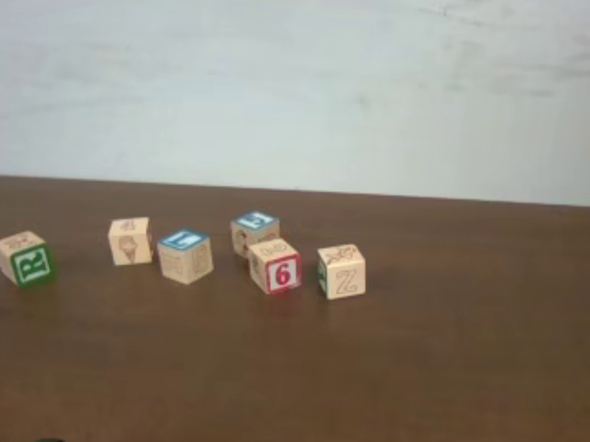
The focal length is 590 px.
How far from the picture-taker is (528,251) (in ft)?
1.665

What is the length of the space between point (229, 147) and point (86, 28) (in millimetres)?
180

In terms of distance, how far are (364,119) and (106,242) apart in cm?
27.3

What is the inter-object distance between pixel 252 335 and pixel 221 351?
0.026m

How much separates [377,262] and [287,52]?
23.1cm

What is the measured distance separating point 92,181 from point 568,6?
524mm

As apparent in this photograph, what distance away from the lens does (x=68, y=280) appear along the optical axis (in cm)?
49.7

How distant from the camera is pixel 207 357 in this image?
0.396 metres

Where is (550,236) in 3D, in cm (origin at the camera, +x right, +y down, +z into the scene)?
(23.7, 1.4, 52.8)

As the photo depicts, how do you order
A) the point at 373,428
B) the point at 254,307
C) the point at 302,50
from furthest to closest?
the point at 302,50 → the point at 254,307 → the point at 373,428

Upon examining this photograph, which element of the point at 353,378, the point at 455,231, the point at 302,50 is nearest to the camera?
the point at 353,378

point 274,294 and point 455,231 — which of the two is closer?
point 274,294

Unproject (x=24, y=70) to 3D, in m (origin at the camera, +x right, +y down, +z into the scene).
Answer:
(-0.282, -0.157, 0.662)

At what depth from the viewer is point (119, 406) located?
356mm

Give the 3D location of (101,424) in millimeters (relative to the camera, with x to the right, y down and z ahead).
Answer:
(-109, 116, 343)

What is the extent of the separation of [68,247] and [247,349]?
234mm

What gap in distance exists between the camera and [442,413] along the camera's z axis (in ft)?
1.093

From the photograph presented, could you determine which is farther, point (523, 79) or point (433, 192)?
point (433, 192)

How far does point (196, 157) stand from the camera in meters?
0.663

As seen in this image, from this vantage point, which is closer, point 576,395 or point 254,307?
point 576,395

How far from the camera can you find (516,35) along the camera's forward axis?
0.535m

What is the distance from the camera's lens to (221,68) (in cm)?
61.2

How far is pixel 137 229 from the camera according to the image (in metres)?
0.508
